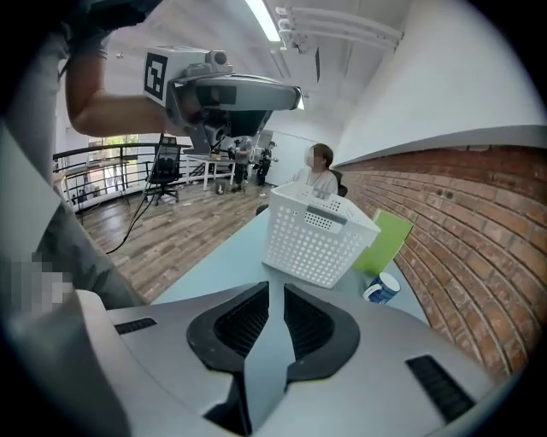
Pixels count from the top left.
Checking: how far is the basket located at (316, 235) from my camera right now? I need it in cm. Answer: About 27.4cm.
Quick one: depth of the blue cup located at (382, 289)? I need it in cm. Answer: Estimated at 25.9cm.
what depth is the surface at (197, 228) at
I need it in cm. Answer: About 157.3cm from the camera.
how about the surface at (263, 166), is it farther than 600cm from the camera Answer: no
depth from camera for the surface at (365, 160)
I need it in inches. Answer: The surface at (365, 160) sits about 57.9in away.
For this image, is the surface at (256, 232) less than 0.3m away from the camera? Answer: no
